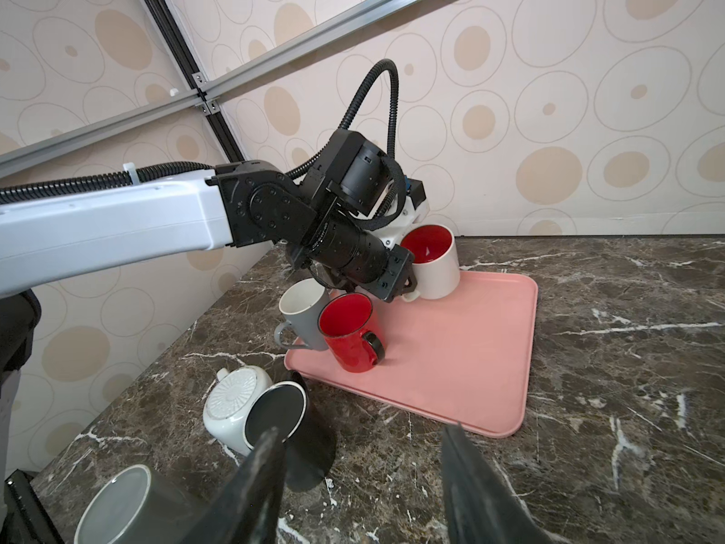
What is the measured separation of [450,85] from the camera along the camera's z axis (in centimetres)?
54.6

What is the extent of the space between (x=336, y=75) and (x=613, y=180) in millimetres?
543

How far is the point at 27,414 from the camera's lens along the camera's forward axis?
1.855ft

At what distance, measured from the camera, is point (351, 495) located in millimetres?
352

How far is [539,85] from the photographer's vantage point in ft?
1.602

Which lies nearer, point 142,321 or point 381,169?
point 381,169

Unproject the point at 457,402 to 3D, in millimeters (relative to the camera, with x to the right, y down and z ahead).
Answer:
(122, 156, 392)

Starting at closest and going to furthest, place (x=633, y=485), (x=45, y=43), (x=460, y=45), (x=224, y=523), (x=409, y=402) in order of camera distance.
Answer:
1. (x=224, y=523)
2. (x=633, y=485)
3. (x=409, y=402)
4. (x=460, y=45)
5. (x=45, y=43)

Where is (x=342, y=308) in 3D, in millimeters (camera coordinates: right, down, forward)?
(-32, 56, 496)

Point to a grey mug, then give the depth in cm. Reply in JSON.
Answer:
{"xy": [305, 311], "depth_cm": 46.9}

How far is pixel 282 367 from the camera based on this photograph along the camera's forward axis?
0.541 m

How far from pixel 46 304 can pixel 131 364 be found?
7.86 inches

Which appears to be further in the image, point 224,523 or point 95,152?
point 95,152

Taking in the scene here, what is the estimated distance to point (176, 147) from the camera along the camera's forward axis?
758 mm

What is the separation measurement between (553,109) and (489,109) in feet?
0.328

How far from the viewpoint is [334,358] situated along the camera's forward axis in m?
0.515

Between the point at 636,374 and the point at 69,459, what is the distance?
88.0 centimetres

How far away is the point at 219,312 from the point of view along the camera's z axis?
0.752 m

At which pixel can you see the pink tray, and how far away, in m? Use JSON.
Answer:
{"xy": [460, 362], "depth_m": 0.434}

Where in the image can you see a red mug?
(348, 329)
